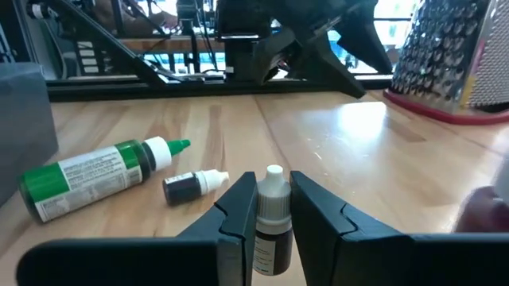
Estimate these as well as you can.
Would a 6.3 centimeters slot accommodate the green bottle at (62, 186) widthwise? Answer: Yep
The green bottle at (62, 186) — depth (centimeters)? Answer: It's roughly 16.4 centimeters from the lens.
